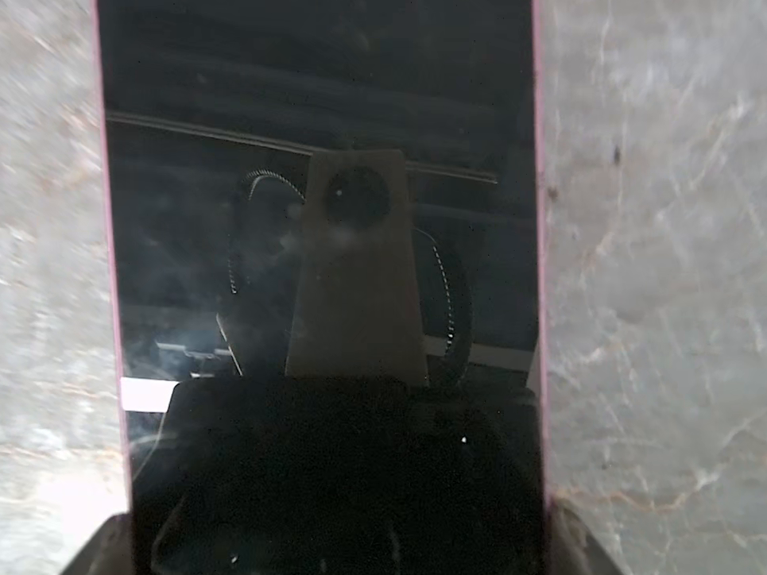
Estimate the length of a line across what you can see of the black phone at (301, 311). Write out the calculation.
Actual span ≈ 6.9 cm
Edge pixels: (118, 318), (540, 304)
Span in pixels = √((540 - 118)² + (318 - 304)²) = 422 px
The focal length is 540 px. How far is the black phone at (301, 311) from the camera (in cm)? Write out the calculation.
Depth = focal length · actual span / span in pixels = 540 · 6.9 / 422 = 8.8 cm
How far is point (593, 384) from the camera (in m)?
0.141
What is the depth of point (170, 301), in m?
0.088
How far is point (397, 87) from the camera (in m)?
0.085
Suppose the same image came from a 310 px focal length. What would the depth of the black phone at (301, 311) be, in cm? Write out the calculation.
Depth = focal length · actual span / span in pixels = 310 · 6.9 / 422 = 5.1 cm
